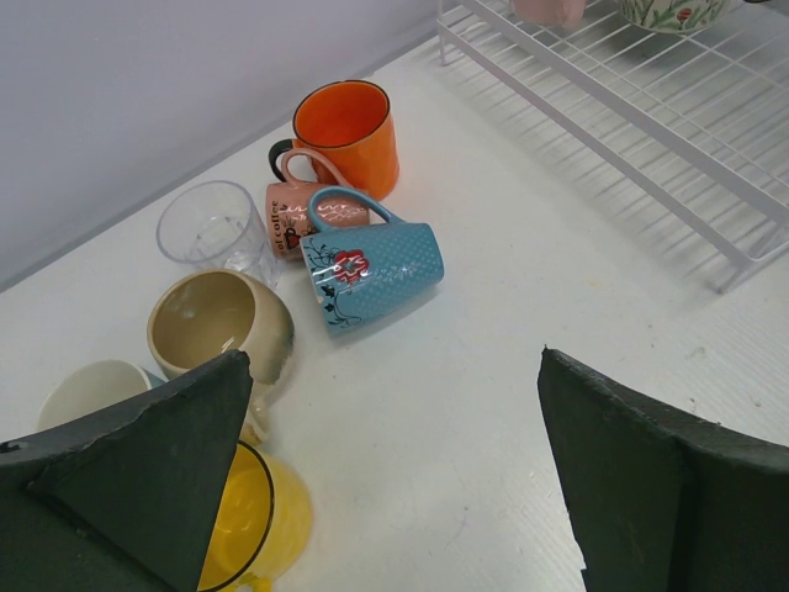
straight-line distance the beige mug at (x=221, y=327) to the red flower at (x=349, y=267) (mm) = 130
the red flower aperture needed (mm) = 25
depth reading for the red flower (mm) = 359
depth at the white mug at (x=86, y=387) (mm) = 328
